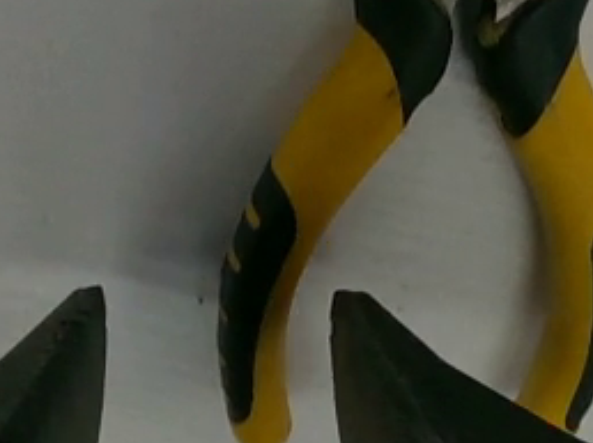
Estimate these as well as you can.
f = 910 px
What's the range from the camera to the point at 417,402, in cm?
Answer:
Somewhere near 9.6cm.
What's the range from the camera to the point at 571,131, in cm?
Answer:
Somewhere near 13.4cm.
What's the range from the camera to the point at 389,72, in cm?
Answer:
Somewhere near 12.6cm.
What's the range from the camera to the point at 580,14, in cm?
Answer:
Somewhere near 12.6cm.
What's the range from the camera to the point at 288,175, in cm?
Answer:
Somewhere near 13.6cm.
What's the range from the camera to the point at 189,37, in cm?
Answer:
Somewhere near 13.3cm.
